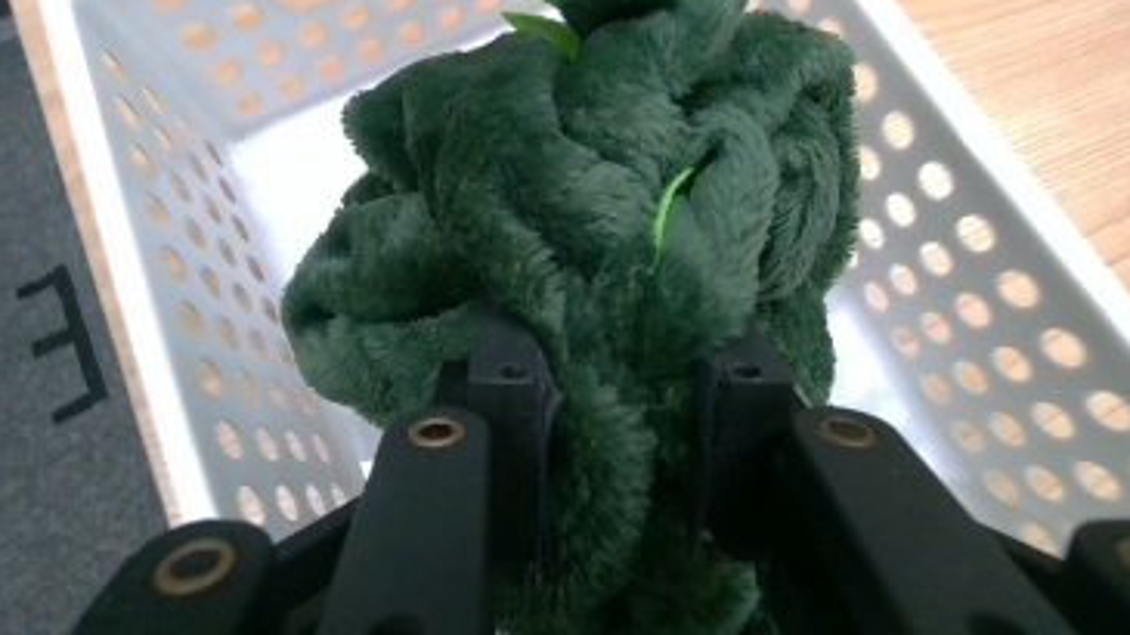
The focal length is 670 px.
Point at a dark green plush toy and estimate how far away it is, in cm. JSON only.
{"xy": [608, 184], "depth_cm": 7.3}
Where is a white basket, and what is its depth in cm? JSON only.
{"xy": [1004, 354], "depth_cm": 14.9}
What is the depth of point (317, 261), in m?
0.119
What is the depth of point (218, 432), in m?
0.133
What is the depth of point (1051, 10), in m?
0.229
